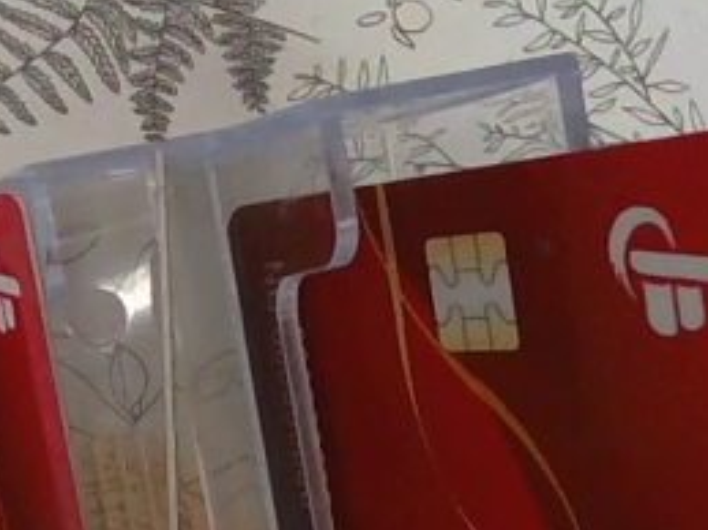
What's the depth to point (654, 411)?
approx. 9.2 cm
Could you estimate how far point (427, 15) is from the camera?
approx. 19.6 cm
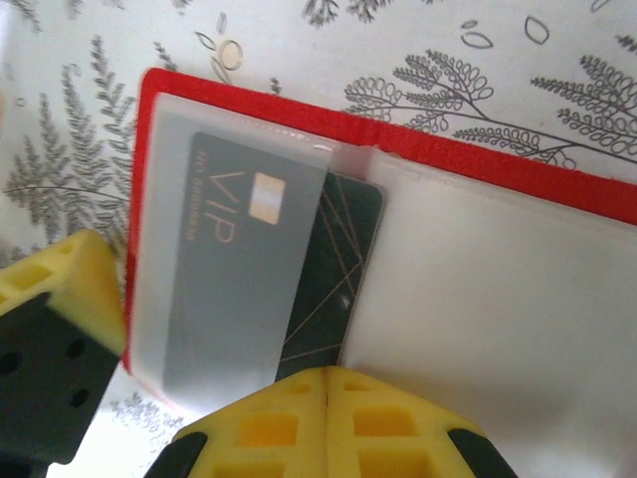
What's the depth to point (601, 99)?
approx. 6.8 cm
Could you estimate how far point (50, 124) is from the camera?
approx. 14.5 cm
